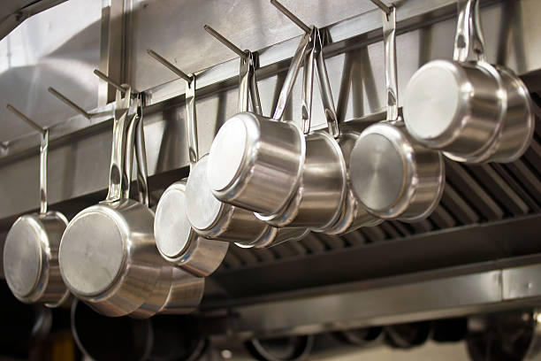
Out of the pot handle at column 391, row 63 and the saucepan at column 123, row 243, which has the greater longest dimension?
saucepan

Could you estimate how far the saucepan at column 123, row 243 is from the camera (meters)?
2.12

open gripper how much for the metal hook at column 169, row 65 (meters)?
0.01

